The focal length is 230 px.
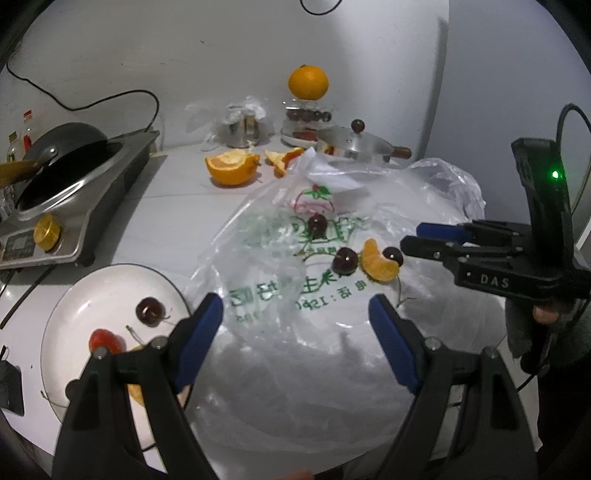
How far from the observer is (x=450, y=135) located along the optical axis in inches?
18.35

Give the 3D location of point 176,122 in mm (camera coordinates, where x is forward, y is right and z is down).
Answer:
(501, -325, -320)

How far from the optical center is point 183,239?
0.268 m

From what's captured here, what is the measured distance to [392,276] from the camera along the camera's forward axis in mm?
222

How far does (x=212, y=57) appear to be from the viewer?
418mm

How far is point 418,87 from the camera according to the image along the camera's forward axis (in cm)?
62.7

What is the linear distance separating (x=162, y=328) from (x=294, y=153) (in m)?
0.350

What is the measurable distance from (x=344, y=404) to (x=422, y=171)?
10.16 inches

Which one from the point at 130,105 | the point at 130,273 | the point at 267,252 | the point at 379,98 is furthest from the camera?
the point at 379,98

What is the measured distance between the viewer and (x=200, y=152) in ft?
1.647

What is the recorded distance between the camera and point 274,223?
0.254 meters

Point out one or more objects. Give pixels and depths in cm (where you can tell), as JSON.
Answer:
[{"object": "white plate", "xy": [96, 291]}, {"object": "cherry", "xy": [149, 311], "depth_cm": 16.0}, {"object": "strawberry", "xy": [106, 340]}]

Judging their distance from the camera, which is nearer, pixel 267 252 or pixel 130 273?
pixel 130 273

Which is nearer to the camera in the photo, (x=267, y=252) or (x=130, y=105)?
(x=267, y=252)

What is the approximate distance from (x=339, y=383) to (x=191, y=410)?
0.119 metres

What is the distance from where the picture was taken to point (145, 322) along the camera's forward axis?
15.8 centimetres

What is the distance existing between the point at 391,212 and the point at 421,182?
5.8 cm

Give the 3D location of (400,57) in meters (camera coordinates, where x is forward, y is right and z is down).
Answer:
(0.532, 0.371, -0.634)
